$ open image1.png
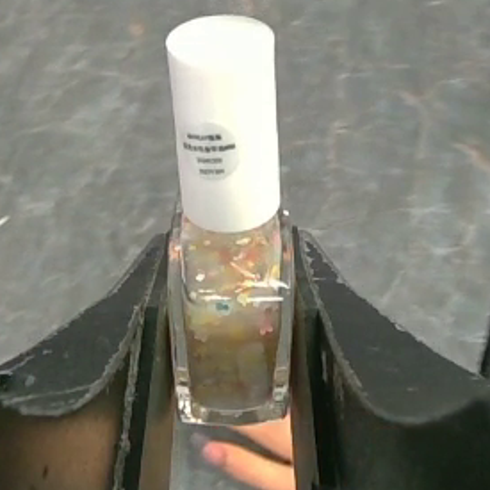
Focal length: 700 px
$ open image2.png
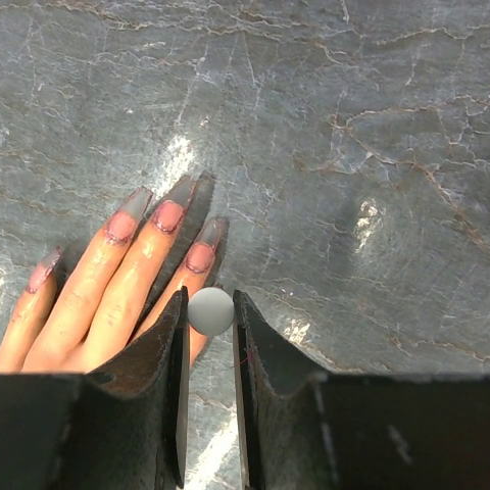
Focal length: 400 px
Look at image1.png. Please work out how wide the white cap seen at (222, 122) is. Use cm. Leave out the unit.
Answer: 1.5
